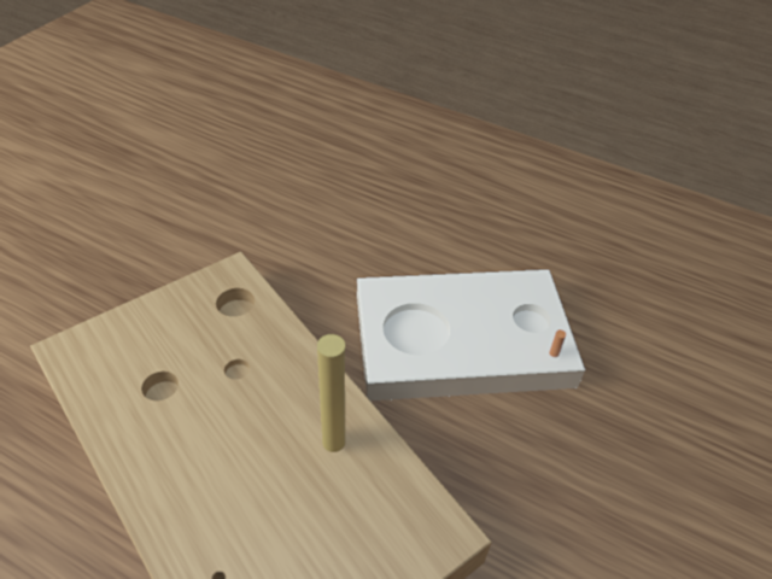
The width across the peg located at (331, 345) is 0.8 centimetres.
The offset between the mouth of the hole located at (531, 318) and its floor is 0.5 centimetres.
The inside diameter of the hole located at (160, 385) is 1.3 centimetres.
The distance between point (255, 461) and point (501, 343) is 10.9 centimetres.
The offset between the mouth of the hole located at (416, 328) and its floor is 0.4 centimetres.
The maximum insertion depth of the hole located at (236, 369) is 0.4 centimetres.
